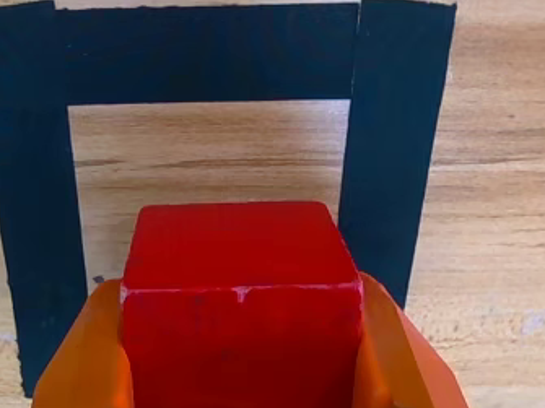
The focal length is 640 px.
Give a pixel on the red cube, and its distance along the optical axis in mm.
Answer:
(239, 314), 107 mm

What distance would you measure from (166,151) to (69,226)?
3.1cm

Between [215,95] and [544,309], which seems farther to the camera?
[544,309]

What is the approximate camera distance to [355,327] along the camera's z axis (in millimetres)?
111

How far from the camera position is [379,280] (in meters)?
0.17

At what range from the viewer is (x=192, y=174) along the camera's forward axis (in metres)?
0.15

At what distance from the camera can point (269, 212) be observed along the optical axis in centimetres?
13.7

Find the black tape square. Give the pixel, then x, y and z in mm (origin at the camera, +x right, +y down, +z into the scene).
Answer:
(41, 192), at (-54, -3, 146)

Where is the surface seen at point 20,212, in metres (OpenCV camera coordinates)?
(-0.060, 0.002, 0.148)

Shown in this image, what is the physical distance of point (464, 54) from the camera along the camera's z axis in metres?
0.14

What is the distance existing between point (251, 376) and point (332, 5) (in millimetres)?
77

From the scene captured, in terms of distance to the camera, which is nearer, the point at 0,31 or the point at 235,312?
the point at 235,312

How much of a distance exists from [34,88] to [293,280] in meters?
0.07

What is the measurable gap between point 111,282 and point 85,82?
4.4 centimetres

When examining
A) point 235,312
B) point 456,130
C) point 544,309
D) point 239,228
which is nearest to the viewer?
point 235,312

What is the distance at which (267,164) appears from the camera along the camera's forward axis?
0.15 meters

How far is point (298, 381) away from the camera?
0.11 m

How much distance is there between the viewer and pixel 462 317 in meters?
0.17

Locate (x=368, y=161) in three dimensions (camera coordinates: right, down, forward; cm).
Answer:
(2.2, -0.9, 15.2)
